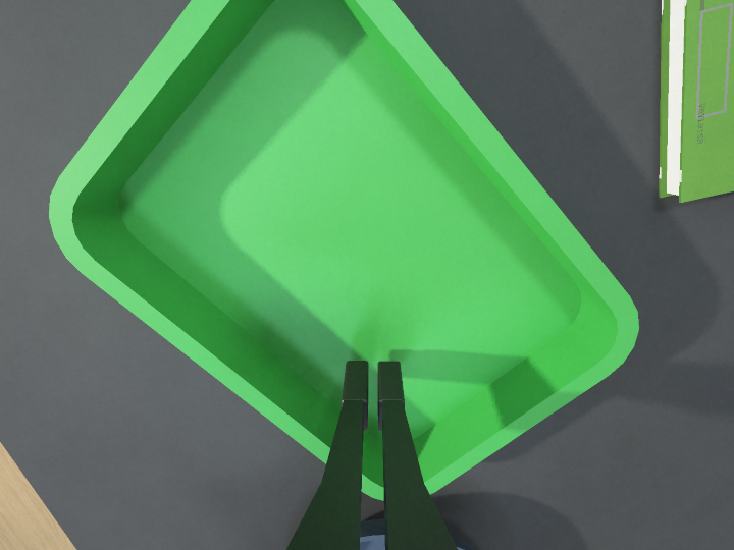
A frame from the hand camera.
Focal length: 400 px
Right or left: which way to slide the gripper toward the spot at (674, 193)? right
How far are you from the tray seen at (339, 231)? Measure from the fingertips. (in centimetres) roughly 5.9 cm
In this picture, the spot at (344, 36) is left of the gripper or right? left
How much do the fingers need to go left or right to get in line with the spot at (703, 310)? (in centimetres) right 13.6 cm
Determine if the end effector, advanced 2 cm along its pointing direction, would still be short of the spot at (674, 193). no
